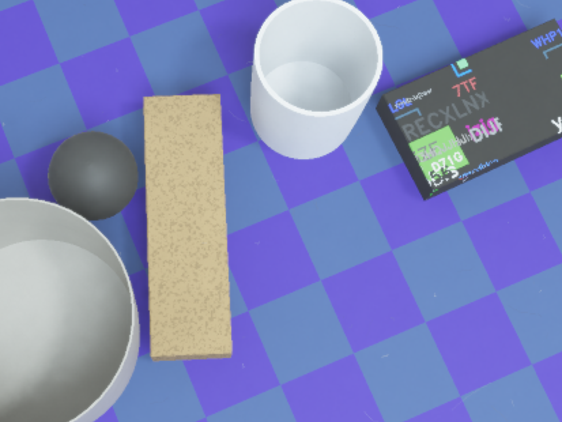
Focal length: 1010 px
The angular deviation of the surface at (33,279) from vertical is 90 degrees.
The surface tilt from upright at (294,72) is 90 degrees.
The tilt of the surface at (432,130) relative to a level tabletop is 0 degrees.
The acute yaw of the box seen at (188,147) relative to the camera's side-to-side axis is 87 degrees.
